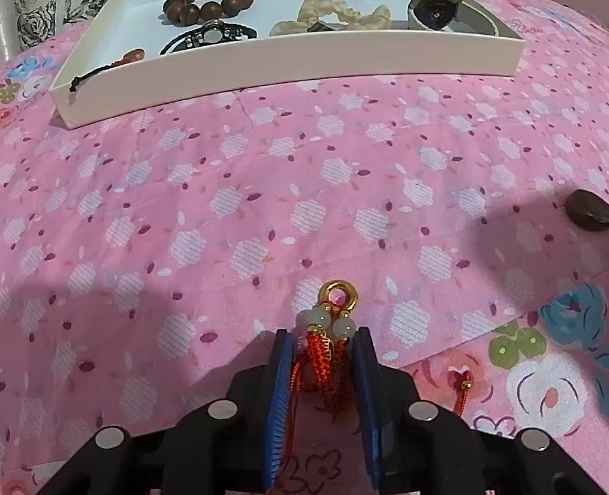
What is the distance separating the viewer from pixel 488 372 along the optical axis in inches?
4.54

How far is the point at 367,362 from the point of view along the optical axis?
0.09 m

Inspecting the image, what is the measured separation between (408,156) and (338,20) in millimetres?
139

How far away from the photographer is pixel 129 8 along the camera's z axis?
319mm

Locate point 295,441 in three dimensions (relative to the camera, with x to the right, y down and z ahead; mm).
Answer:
(-3, 61, 106)

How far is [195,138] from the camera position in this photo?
0.620ft

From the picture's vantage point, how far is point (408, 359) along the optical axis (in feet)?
0.40

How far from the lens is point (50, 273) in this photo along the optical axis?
143 mm

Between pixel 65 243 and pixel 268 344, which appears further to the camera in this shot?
pixel 65 243

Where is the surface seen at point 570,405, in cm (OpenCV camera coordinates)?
(10.0, 6.0, 10.4)

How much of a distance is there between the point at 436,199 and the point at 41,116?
27.3 cm

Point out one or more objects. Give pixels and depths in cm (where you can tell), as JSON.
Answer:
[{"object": "white tray", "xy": [297, 63], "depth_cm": 20.6}, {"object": "red cord charm", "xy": [328, 348]}]

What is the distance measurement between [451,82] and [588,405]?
21.1 centimetres

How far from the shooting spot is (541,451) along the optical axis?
0.175 ft

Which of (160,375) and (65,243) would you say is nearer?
(160,375)

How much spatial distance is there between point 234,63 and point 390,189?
0.12 meters

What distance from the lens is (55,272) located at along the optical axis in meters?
0.14

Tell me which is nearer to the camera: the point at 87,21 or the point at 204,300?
the point at 204,300
